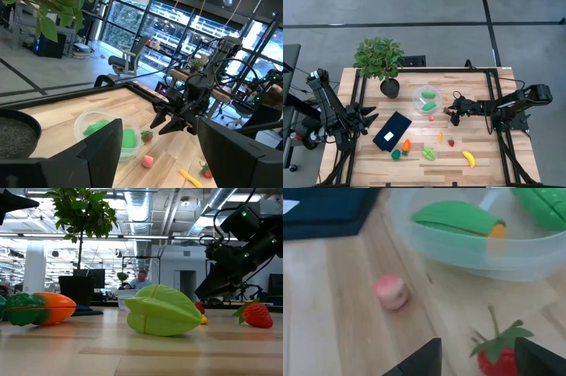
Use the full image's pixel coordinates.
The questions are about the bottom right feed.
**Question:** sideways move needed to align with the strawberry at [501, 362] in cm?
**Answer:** Right 1.4 cm

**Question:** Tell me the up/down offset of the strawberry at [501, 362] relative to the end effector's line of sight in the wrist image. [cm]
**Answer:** Down 1.6 cm

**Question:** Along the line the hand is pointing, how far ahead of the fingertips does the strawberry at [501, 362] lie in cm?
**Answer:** 0.9 cm

